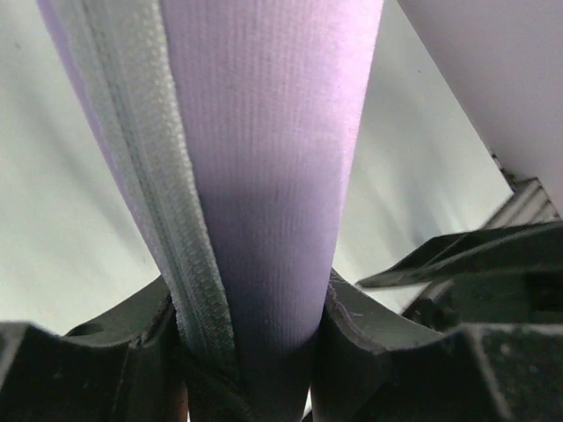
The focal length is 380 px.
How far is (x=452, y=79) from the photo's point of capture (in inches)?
28.47

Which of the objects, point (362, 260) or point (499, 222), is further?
point (499, 222)

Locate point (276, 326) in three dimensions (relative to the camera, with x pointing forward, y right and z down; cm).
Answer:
(7.8, -0.1, 2.4)

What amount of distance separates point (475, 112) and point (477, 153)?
0.377 feet

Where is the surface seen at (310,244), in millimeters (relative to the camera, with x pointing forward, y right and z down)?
(71, 5, 6)

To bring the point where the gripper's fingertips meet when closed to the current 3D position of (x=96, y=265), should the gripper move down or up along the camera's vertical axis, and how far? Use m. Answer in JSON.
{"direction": "down", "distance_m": 0.030}

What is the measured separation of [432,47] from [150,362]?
2.566 feet

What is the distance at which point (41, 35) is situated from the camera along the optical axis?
0.36 metres

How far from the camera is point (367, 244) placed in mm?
488

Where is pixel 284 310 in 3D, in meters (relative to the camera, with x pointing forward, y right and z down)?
(0.077, 0.001, 0.020)

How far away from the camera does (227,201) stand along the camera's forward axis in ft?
0.20

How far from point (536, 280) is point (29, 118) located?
414 mm

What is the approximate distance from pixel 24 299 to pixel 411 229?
458 mm

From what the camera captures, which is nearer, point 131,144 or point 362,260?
point 131,144

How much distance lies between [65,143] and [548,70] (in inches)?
27.52

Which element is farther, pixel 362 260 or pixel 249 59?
pixel 362 260

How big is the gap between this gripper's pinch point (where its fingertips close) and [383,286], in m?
0.11

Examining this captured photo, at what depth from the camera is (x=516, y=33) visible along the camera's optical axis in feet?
2.04

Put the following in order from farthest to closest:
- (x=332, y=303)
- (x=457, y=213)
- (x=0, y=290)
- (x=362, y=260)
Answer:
(x=457, y=213) → (x=362, y=260) → (x=0, y=290) → (x=332, y=303)

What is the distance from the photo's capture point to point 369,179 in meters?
0.52

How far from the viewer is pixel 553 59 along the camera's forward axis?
0.61 m

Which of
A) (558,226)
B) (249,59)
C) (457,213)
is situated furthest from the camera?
(457,213)

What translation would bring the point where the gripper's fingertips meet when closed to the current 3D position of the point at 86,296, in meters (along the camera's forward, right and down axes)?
(0.171, -0.160, 0.056)

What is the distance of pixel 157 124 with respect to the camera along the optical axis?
0.171ft

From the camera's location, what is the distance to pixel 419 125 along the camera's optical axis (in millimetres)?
603

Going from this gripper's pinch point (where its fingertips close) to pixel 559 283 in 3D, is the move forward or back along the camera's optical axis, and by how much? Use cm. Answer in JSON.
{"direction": "forward", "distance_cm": 6.7}

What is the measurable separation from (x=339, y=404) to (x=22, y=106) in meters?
0.39
